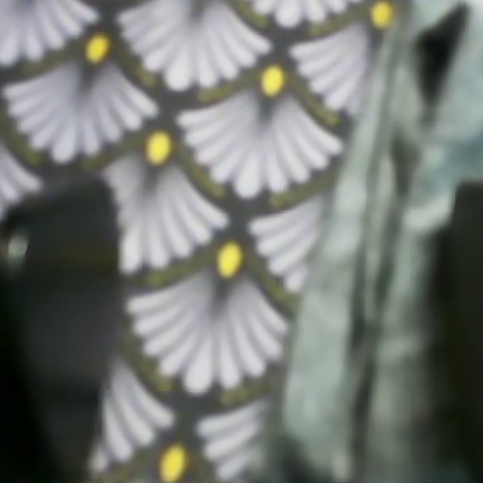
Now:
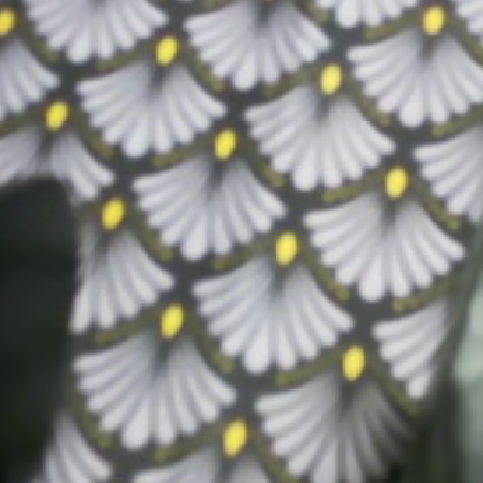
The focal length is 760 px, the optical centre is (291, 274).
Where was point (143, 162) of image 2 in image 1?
[13, 70]
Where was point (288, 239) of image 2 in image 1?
[160, 138]
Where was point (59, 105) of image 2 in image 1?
out of view
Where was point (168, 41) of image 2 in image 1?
out of view
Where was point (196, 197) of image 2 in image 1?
[66, 101]
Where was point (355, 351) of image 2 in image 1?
[230, 247]
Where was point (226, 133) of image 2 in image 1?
[98, 37]
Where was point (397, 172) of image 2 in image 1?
[273, 70]
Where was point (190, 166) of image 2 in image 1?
[61, 72]
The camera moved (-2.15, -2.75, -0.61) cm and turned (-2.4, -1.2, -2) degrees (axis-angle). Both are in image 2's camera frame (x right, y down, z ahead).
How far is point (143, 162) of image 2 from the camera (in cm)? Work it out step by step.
Same point in image 1: (13, 70)
Lens distortion: small
With the camera's turn undone = (13, 70) rotated by (2.4, 1.2, 2) degrees = (35, 28)
Disparity in y = 28 - 162 = -134 px
Pixels from centre = 28 - 274 = -246 px
Depth = (focal length * move down - pixels from centre * move ahead) / disparity = (760 * (-2.75) - (-246) * (-0.61)) / (-134) = (-2090 - 150.06) / (-134) = -2240.06 / (-134) = 16.7 cm
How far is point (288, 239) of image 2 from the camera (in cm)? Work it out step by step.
Same point in image 1: (160, 138)
Lens distortion: small
With the camera's turn undone = (160, 138) rotated by (2.4, 1.2, 2) degrees = (181, 101)
Disparity in y = 101 - 239 = -138 px
Pixels from centre = 101 - 274 = -173 px
Depth = (focal length * move down - pixels from centre * move ahead) / disparity = (760 * (-2.75) - (-173) * (-0.61)) / (-138) = (-2090 - 105.53) / (-138) = -2195.53 / (-138) = 15.9 cm
